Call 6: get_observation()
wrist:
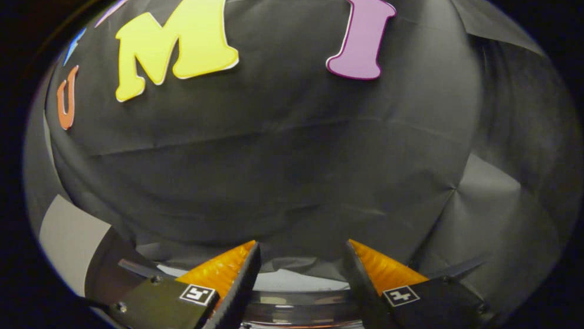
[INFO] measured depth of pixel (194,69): 31 cm
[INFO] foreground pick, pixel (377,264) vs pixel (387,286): Pixel (387,286)
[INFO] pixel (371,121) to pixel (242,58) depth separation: 13 cm
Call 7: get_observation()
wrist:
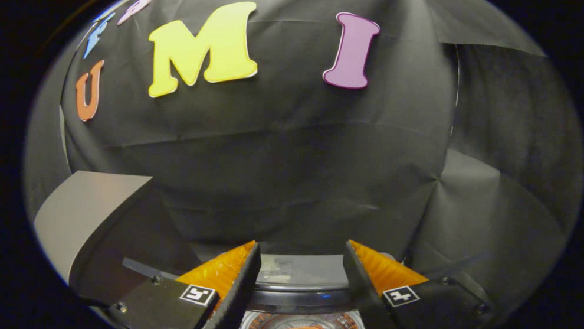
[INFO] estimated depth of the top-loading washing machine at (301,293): 24 cm
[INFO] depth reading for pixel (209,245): 82 cm
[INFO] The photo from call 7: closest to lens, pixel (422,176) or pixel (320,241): Pixel (422,176)
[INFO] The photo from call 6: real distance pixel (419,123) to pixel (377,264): 45 cm
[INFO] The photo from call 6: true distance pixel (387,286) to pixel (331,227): 64 cm
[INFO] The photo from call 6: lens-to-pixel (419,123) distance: 40 cm
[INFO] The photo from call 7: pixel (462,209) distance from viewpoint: 38 cm
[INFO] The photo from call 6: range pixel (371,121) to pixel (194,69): 45 cm
